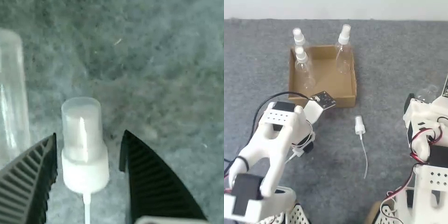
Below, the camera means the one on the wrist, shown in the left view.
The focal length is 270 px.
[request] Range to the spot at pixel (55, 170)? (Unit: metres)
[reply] 0.127 m.
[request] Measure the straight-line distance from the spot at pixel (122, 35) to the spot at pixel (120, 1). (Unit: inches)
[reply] 0.6 in.
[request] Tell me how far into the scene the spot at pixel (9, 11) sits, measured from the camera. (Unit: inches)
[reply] 4.6 in.
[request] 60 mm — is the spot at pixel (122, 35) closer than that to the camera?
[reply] No.
